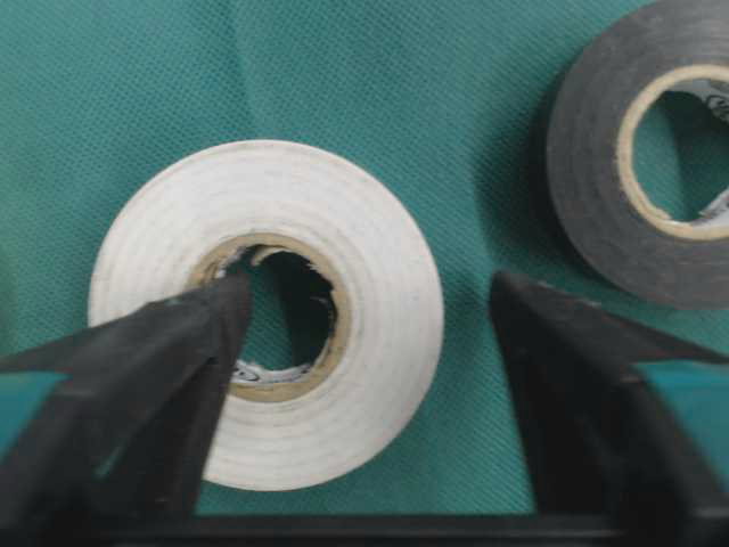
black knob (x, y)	Not in view
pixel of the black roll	<591, 171>
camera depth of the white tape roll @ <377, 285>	0.155 m
